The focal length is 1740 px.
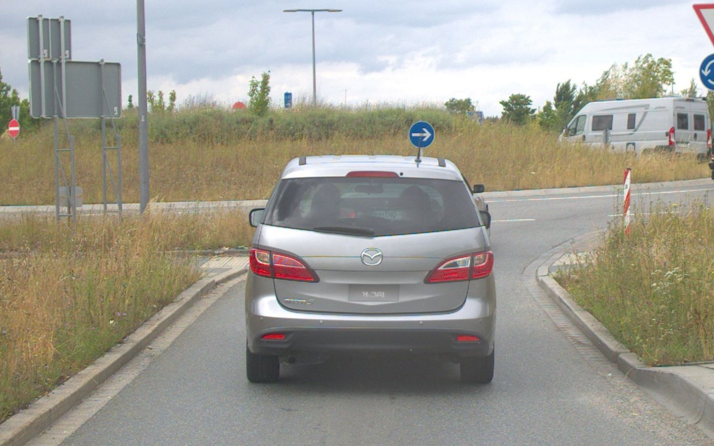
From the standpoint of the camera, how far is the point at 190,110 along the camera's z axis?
4703 centimetres

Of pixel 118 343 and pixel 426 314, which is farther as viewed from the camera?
pixel 118 343

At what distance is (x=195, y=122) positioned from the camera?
44.7m

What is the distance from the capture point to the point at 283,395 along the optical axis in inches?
456

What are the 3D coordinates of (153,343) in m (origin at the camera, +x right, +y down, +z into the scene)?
(-1.65, 0.97, 14.15)

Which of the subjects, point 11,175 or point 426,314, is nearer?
point 426,314

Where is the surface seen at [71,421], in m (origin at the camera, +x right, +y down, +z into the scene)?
(-1.72, 1.19, 10.55)

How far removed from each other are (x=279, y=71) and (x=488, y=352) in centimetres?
3566

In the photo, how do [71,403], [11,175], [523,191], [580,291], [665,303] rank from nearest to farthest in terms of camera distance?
[71,403]
[665,303]
[580,291]
[523,191]
[11,175]

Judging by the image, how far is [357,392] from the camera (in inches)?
461

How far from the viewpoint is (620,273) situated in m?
15.2

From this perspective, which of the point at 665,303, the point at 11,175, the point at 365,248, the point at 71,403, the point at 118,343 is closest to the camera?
the point at 71,403

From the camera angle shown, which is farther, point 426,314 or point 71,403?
point 426,314

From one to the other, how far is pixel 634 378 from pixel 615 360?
3.28ft

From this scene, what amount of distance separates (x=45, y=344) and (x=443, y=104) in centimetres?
3592

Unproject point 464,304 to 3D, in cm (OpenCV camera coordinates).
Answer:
(70, 53, 1147)

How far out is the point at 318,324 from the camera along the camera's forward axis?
37.4 ft

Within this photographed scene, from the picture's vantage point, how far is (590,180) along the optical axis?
39406 mm

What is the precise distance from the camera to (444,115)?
46935 millimetres

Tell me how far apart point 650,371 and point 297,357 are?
2.59m

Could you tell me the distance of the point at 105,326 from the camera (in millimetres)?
13963

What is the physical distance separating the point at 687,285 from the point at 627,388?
86.0 inches

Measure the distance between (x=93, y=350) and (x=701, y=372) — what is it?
4.36 meters
